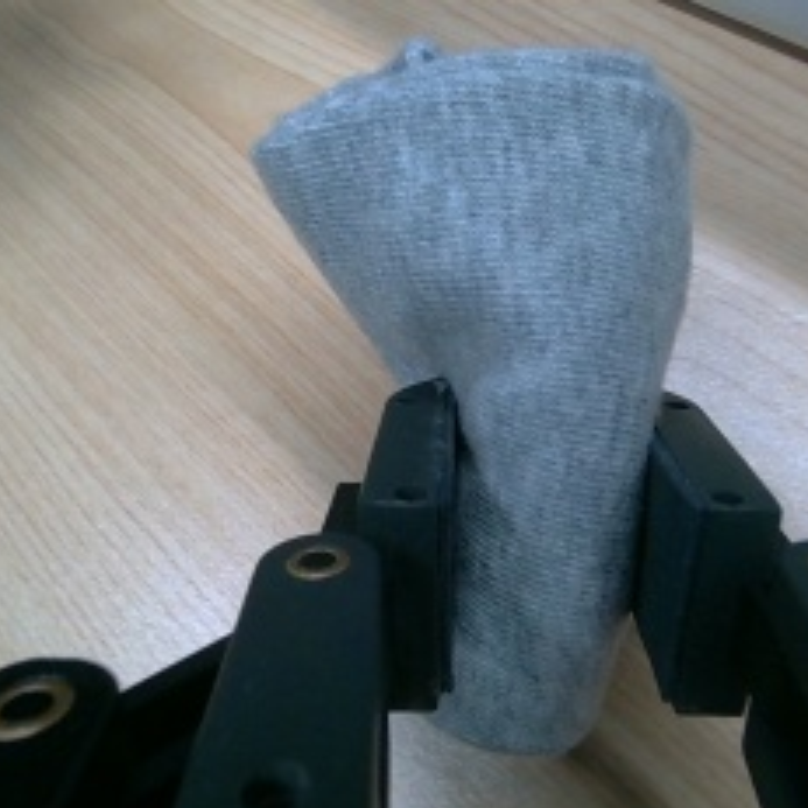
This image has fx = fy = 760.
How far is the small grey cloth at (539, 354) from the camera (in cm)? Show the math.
Physical size: about 6.3 cm
Edge pixels: (444, 58), (623, 614)
Apparent size = sqrt((623 - 444)^2 + (614 - 58)^2) = 584 px
Distance = focal length * physical size / apparent size = 760 * 6.3 / 584 = 8.2 cm
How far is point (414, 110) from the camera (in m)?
0.078
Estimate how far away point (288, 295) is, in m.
0.150
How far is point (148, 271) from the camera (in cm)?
15.9
